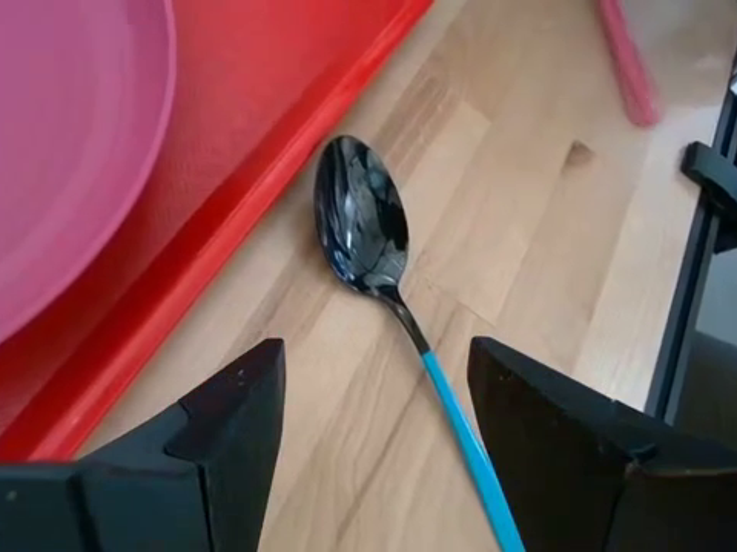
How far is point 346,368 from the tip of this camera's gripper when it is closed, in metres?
0.09

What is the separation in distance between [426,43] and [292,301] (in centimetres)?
15.9

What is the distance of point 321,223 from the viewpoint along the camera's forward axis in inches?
7.51

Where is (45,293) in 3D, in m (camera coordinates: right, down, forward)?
(-0.087, 0.005, 0.126)

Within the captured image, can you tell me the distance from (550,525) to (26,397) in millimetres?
152

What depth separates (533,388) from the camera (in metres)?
0.08

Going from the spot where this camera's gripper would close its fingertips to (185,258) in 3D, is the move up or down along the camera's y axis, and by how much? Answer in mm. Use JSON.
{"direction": "up", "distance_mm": 26}

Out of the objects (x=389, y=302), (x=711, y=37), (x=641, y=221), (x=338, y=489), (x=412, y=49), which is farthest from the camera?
(x=711, y=37)

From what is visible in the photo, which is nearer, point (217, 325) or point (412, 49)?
point (217, 325)

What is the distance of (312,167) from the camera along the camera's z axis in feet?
0.69

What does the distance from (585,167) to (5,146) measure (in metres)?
0.28

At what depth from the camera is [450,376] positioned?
21.2cm

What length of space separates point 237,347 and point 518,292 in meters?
0.14

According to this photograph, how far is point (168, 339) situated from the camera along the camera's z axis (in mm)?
169

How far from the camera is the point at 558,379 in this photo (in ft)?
0.28

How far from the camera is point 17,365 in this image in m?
0.15

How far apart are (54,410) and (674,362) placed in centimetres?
28.7

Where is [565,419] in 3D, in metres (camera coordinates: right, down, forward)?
(0.027, 0.020, 0.071)

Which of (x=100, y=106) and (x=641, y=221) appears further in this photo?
(x=641, y=221)

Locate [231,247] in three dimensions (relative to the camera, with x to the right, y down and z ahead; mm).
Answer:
(-47, -10, 168)

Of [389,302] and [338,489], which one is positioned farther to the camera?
[389,302]

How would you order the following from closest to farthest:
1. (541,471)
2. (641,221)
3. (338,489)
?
1. (541,471)
2. (338,489)
3. (641,221)

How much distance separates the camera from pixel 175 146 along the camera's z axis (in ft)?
0.62

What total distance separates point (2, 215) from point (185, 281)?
0.06 metres

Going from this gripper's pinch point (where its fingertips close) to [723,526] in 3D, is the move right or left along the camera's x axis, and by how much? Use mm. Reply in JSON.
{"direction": "right", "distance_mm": 31}

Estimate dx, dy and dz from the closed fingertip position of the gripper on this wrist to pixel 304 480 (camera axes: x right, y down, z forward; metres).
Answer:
(-0.024, 0.052, 0.063)

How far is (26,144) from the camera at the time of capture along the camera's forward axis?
0.513 ft
